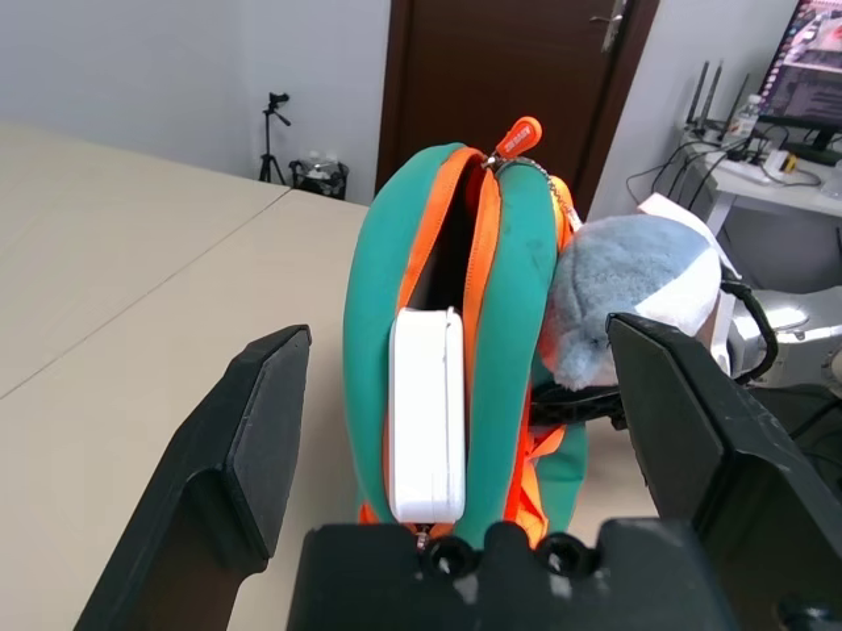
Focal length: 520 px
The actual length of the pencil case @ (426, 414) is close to 0.084 metres.
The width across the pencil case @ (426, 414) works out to 0.030 metres.
